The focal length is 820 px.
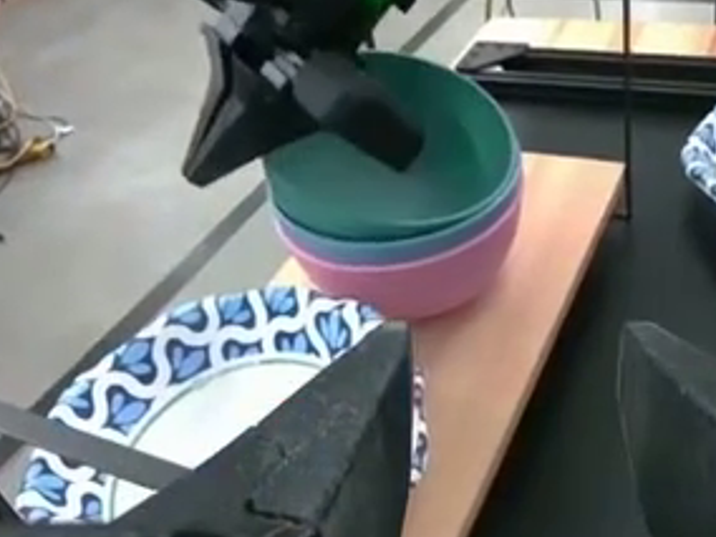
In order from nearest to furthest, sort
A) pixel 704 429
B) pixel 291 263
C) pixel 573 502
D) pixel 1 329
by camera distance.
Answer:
pixel 704 429 < pixel 573 502 < pixel 291 263 < pixel 1 329

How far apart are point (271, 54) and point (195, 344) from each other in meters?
0.166

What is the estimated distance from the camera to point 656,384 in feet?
0.289

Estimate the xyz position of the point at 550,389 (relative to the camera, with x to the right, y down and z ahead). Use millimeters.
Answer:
(119, 74, 496)

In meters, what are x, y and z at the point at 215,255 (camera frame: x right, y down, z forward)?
(-0.361, -0.036, 2.164)

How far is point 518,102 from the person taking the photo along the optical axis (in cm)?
76.4

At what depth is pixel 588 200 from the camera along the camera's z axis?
55.8 cm

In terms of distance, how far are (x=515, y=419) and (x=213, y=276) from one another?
1722 millimetres

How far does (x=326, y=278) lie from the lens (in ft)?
1.503

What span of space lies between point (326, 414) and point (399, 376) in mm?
13

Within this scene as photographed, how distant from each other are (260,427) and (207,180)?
0.375m

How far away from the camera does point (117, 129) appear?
9.377ft

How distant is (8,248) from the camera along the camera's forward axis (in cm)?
238.9

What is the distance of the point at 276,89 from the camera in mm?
406

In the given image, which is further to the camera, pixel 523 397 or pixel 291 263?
pixel 291 263

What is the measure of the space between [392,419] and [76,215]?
2512mm

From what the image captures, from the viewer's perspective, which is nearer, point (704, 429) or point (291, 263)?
point (704, 429)

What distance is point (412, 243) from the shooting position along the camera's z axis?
0.425 m

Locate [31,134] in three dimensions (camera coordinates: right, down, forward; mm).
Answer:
(-1124, -469, 2935)

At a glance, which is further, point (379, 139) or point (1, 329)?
point (1, 329)

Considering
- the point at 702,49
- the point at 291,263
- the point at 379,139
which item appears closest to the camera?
the point at 379,139

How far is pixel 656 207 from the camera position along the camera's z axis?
0.605 m

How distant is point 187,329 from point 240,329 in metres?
0.029
